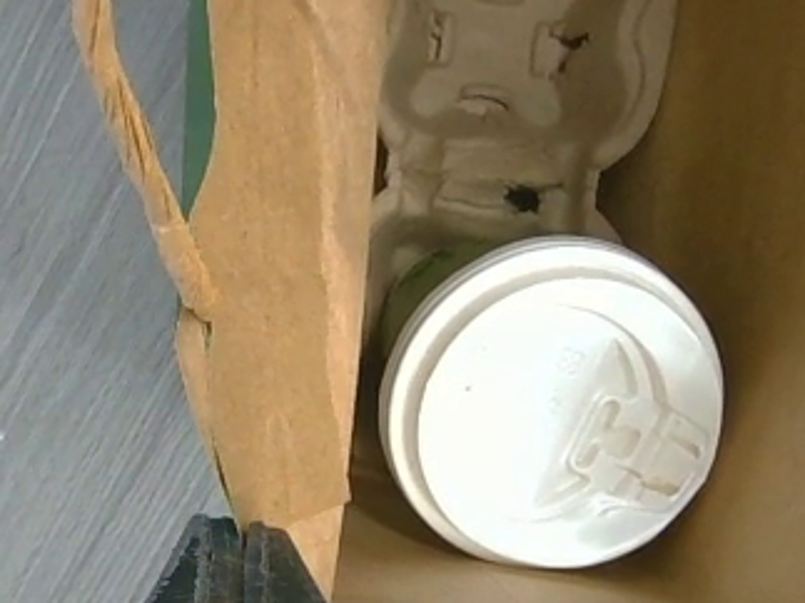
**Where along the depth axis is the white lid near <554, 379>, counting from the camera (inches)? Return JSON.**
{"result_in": 9.8}

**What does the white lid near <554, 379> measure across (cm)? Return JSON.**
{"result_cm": 8.7}

